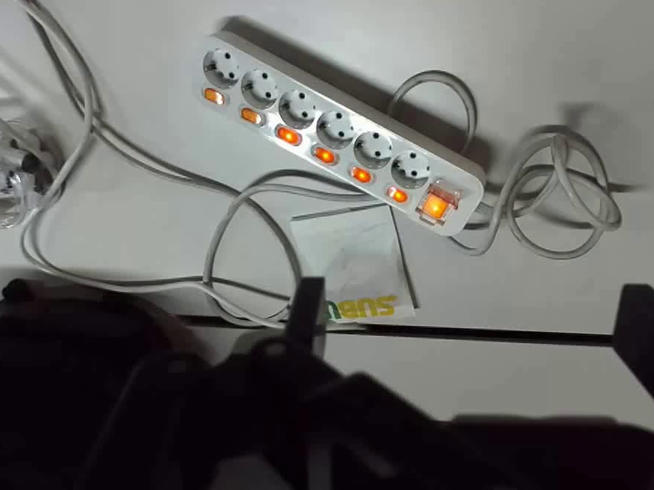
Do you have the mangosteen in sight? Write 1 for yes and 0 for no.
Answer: 0
Locate the flat white packet with one point.
Answer: <357, 259>
